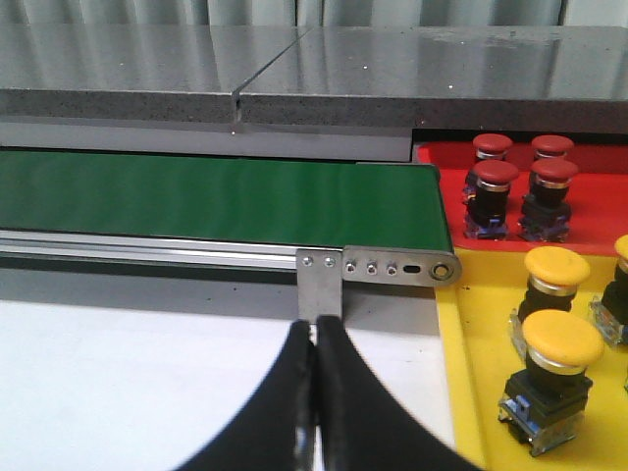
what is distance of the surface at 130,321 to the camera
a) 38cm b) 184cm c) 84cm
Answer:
a
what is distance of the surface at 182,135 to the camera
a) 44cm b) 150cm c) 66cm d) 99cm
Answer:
c
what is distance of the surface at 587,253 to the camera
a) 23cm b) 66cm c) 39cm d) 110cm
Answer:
c
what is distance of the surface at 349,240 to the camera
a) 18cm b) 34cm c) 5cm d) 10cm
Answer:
b
